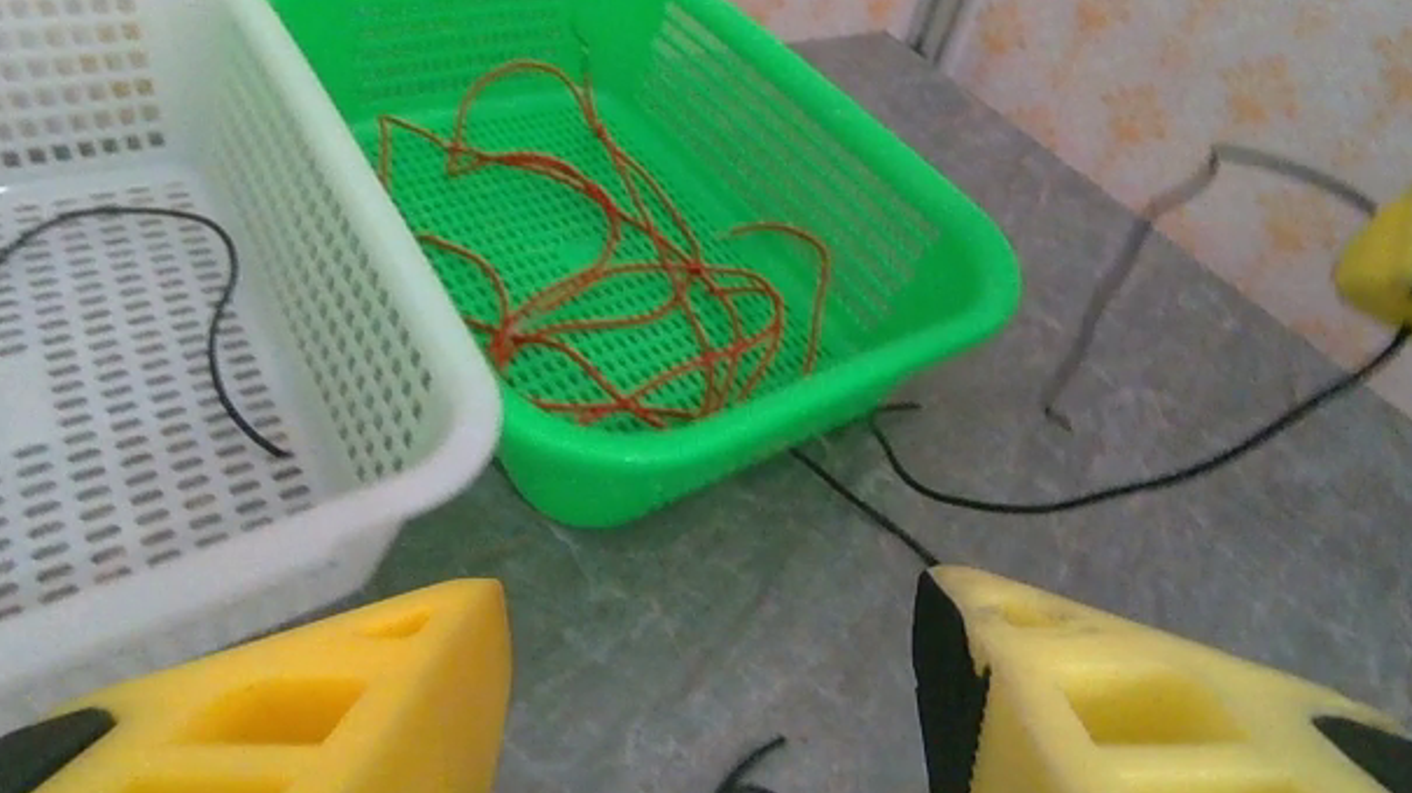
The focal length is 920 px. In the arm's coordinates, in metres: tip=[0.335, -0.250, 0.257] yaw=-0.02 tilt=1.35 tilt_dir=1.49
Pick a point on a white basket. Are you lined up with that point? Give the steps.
White basket: at (136, 535)
Where the gripper would land if it went straight down: below the picture
Gap right in the picture ≈ -0.157 m
Gap up in the picture ≈ 0.144 m
Picture right, in the arm's axes = (cos(yaw), sin(yaw)) = (cos(-0.02), sin(-0.02)) = (1.000, -0.020)
Picture up, in the arm's axes = (-sin(yaw), cos(yaw)) = (0.020, 1.000)
Move = gap right × picture right + gap up × picture up = -0.157 × (1.000, -0.020) + 0.144 × (0.020, 1.000) = (-0.154, 0.147) m
New position = tip + move = (0.335, -0.250) + (-0.154, 0.147) = (0.181, -0.103) m
Length of the move = √((-0.154)² + 0.147²) = 0.213 m
Lined up (within 0.02 m)? 0.213 ≥ 0.02, so no
